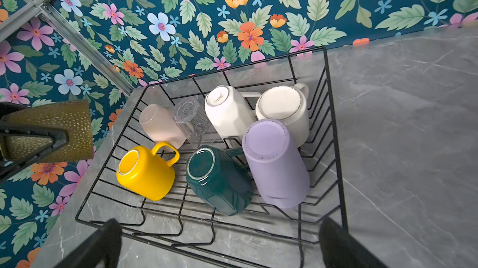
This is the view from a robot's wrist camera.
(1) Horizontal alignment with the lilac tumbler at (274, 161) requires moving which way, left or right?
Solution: Right
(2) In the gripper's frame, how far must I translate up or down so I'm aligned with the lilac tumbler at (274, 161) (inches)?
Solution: 2.4 in down
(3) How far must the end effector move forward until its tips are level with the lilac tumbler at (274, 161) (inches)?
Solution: 4.9 in
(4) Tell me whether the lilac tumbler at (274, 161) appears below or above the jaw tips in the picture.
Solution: Above
